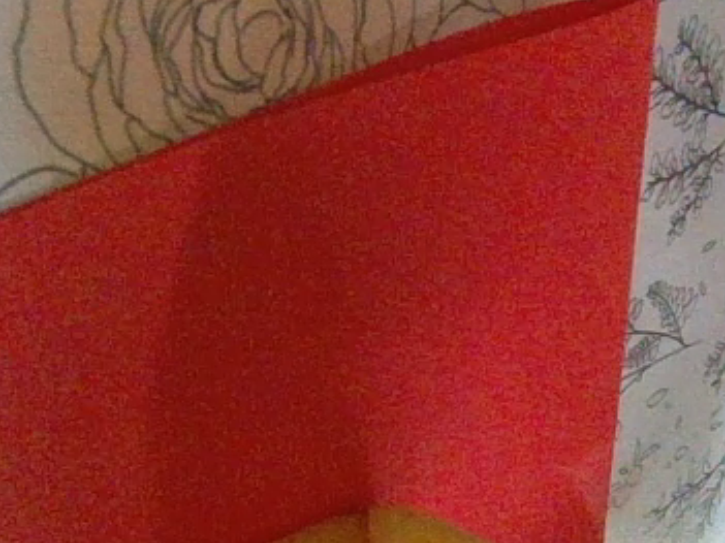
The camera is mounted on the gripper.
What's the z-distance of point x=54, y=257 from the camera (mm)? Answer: 57 millimeters
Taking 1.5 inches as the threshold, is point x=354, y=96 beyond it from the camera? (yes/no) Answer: yes
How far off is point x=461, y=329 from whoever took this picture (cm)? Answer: 9 centimeters
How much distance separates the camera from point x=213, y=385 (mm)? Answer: 69 millimeters
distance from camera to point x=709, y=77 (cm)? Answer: 12 centimeters
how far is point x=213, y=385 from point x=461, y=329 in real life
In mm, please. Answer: 30 millimeters
